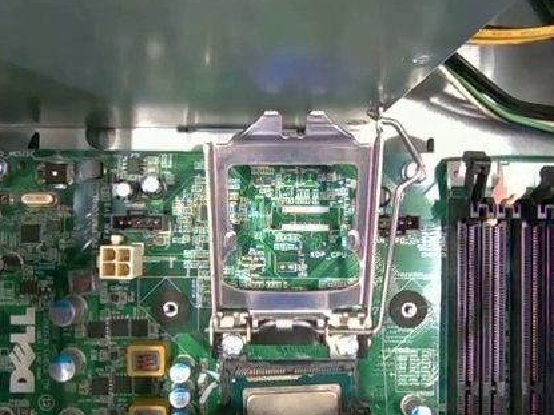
Pixel (550,371) is it farther from camera than pixel (326,115)?

yes

How far does the motherboard near (78,296) lie from the point of view of this shot? A rough figure will do.

roughly 163 mm

Estimate the distance from the camera to pixel (450,368). A rough figure will do.

roughly 167 mm

Say the depth of pixel (386,370). A rough figure will do.

roughly 168 mm

please estimate depth for pixel (243,231)
A rough figure will do.

roughly 167 mm

Estimate depth: pixel (171,322). A rough figure will do.

roughly 165 mm

How far does the camera sit from pixel (62,398)? A rough figure will do.

roughly 163 mm

